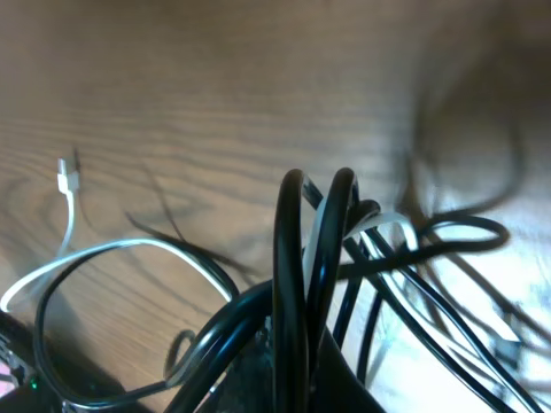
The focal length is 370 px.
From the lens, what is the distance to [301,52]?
14.5cm

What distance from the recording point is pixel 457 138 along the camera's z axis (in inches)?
4.80

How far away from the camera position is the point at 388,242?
0.15 meters

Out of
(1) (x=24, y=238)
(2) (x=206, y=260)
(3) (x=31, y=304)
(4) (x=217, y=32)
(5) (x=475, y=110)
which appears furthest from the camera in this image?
(3) (x=31, y=304)

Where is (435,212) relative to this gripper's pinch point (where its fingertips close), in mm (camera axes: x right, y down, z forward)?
(57, -32, 38)

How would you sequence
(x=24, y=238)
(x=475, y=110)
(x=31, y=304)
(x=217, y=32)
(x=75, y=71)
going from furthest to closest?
(x=31, y=304)
(x=24, y=238)
(x=75, y=71)
(x=217, y=32)
(x=475, y=110)

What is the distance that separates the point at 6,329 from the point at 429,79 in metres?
0.55

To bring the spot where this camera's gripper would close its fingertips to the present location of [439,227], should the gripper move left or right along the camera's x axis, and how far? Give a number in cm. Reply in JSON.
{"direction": "right", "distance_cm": 5.9}

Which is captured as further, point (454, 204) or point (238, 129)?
point (238, 129)

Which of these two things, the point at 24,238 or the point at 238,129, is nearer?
the point at 238,129

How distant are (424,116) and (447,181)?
24 millimetres

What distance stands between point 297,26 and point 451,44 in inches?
2.25

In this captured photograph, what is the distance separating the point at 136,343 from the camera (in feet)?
0.98

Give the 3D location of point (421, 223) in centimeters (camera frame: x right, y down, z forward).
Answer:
(5.4, 0.6, 13.7)

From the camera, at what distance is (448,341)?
0.475 ft

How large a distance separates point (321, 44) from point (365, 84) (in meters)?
0.02

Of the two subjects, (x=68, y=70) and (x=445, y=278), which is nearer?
(x=445, y=278)

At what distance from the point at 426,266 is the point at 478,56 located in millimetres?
75

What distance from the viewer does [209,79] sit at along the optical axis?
17.6 centimetres

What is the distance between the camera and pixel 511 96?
0.11 meters

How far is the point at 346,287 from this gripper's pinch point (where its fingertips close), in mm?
76

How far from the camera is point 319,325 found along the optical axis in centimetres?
7.4

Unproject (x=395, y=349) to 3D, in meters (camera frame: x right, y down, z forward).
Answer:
(0.052, 0.062, 0.160)

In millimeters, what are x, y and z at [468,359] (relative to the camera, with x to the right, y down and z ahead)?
(75, 59, 142)

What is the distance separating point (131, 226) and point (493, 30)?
0.23m

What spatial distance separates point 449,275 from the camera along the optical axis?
0.449 feet

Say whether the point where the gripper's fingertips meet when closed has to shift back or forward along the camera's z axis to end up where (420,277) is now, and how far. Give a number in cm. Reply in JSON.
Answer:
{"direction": "forward", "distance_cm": 4.9}
